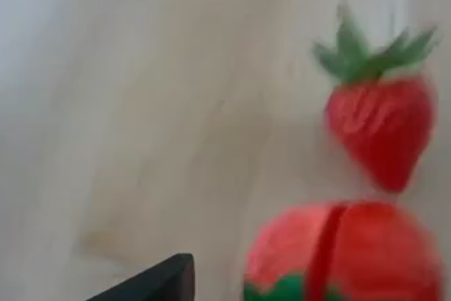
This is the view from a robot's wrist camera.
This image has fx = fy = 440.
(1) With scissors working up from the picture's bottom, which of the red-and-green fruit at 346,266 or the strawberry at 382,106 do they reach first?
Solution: the red-and-green fruit
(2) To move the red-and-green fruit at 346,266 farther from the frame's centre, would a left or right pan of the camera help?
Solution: left
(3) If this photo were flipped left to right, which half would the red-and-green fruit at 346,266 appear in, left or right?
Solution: left
